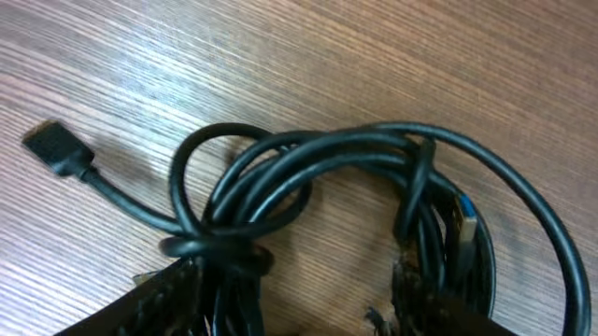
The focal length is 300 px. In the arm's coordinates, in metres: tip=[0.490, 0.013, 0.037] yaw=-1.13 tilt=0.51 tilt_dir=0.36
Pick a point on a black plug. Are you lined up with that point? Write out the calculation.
Black plug: pixel (56, 150)
Where the gripper would land: (293, 245)
Gap right in the picture ≈ -0.104 m
Gap up in the picture ≈ 0.042 m
Picture right, in the arm's axes = (cos(yaw), sin(yaw)) = (cos(-1.13), sin(-1.13)) = (0.427, -0.904)
Picture up, in the arm's axes = (-sin(yaw), cos(yaw)) = (0.904, 0.427)
Move = gap right × picture right + gap up × picture up = -0.104 × (0.427, -0.904) + 0.042 × (0.904, 0.427) = (-0.006, 0.112) m
Target = tip + move = (0.490, 0.013) + (-0.006, 0.112) = (0.484, 0.125) m
Length of the move = √((-0.006)² + 0.112²) = 0.112 m
Lined up (within 0.02 m)? 0.112 ≥ 0.02, so no
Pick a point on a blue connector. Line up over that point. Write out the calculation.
Blue connector: pixel (465, 222)
Where the gripper would land: (293, 245)
Gap right in the picture ≈ 0.065 m
Gap up in the picture ≈ 0.015 m
Picture right, in the arm's axes = (cos(yaw), sin(yaw)) = (cos(-1.13), sin(-1.13)) = (0.427, -0.904)
Picture up, in the arm's axes = (-sin(yaw), cos(yaw)) = (0.904, 0.427)
Move = gap right × picture right + gap up × picture up = 0.065 × (0.427, -0.904) + 0.015 × (0.904, 0.427) = (0.041, -0.052) m
Target = tip + move = (0.490, 0.013) + (0.041, -0.052) = (0.531, -0.039) m
Length of the move = √(0.041² + (-0.052)²) = 0.066 m
Lined up to begin with (within 0.02 m)? 0.066 ≥ 0.02, so no
